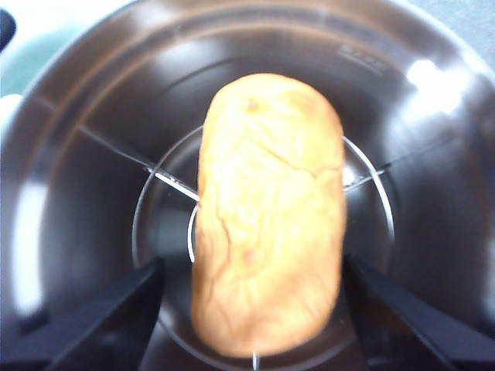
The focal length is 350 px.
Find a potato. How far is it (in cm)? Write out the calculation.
Position in the image: (267, 212)
Edges: (262, 355), (279, 75)
Apparent size = sqrt((279 - 262)^2 + (355 - 75)^2) = 281 px
Actual size: about 8.4 cm
Distance = focal length * actual size / apparent size = 350 * 8.4 / 281 = 10.5 cm
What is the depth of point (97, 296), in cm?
9.3
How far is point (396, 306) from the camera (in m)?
0.087
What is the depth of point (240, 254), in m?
0.098
